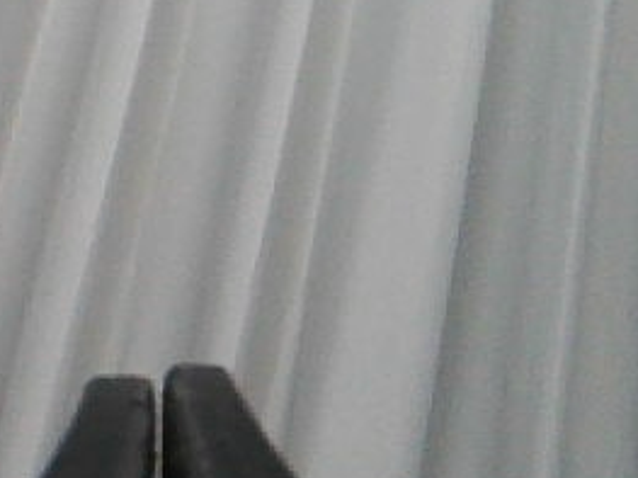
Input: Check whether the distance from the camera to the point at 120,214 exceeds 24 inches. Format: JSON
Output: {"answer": true}
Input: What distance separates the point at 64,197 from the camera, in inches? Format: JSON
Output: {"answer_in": 34.3}
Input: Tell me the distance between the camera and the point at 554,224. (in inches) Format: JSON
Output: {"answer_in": 40.4}
